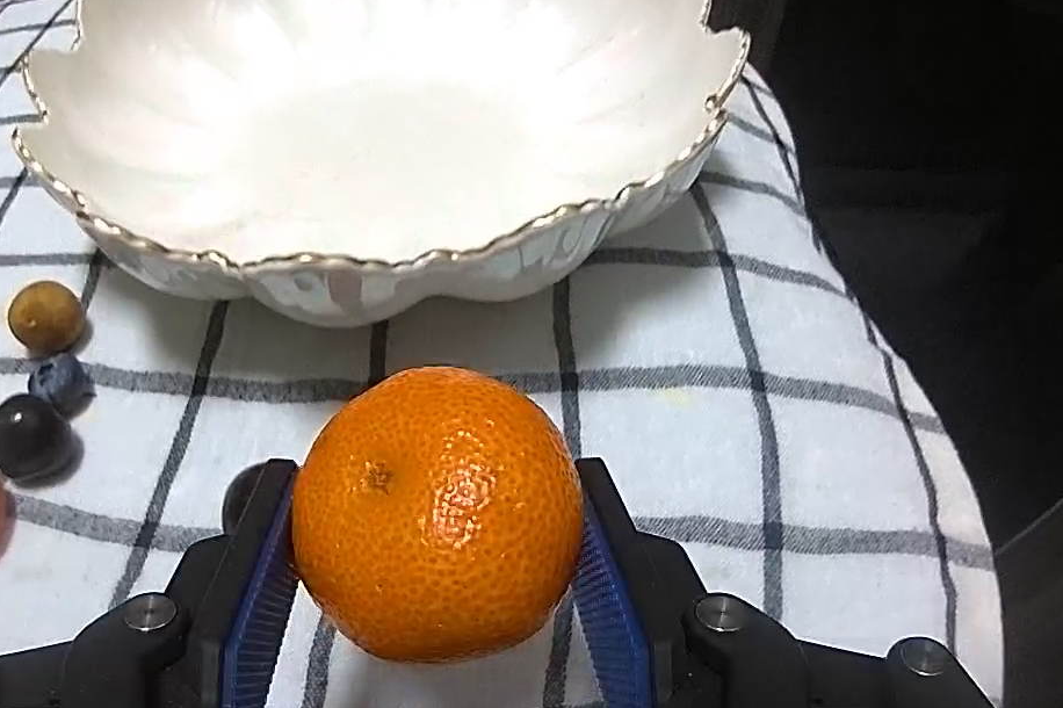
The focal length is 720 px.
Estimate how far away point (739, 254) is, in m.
0.25
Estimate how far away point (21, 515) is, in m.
0.19
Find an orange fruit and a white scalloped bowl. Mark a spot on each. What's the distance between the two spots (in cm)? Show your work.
Orange fruit: at (439, 519), depth ≈ 8.9 cm
White scalloped bowl: at (395, 105), depth ≈ 31.7 cm
Gap in the image plane ≈ 11.3 cm
Depth gap = 31.7 − 8.9 = 22.8 cm
Distance = √(gap in the image plane² + depth gap²) = √(11.3² + 22.8²) = 25.4 cm
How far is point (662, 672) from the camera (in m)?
0.07
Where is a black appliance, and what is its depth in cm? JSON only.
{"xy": [1039, 257], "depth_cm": 35.9}
